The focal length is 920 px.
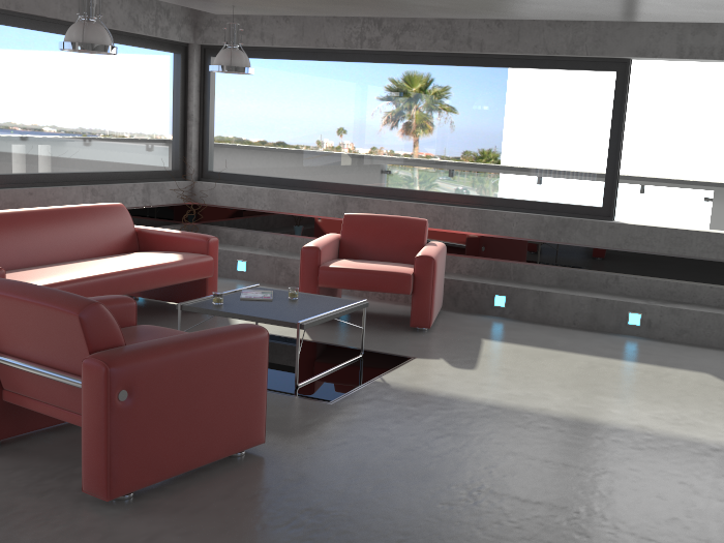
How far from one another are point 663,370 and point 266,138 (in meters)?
5.20

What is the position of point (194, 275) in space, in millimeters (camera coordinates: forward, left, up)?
(7789, 1401, -38)

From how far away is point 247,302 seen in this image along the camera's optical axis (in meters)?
6.52

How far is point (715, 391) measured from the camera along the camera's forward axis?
6418 mm

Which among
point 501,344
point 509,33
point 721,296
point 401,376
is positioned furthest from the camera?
point 509,33

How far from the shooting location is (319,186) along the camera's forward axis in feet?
32.6

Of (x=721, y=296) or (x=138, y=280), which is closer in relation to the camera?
(x=138, y=280)

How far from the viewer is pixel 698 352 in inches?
301

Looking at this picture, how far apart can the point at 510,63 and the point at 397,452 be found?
517cm

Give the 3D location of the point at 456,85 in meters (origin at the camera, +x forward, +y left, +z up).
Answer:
(9.21, -0.95, 1.86)

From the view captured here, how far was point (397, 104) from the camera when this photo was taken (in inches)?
374

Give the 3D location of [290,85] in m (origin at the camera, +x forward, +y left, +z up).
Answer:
(10.02, 0.77, 2.00)

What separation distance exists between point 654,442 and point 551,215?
391 centimetres

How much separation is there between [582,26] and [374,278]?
121 inches

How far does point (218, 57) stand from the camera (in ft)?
26.5

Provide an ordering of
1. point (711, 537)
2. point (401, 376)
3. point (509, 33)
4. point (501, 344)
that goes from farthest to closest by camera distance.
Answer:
1. point (509, 33)
2. point (501, 344)
3. point (401, 376)
4. point (711, 537)

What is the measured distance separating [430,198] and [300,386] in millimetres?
3876

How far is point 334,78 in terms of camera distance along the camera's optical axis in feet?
32.1

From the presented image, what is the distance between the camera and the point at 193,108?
1036 cm

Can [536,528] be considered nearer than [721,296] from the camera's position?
Yes

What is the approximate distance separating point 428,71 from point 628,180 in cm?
295

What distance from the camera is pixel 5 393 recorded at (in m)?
4.60

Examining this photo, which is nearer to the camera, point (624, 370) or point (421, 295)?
point (624, 370)
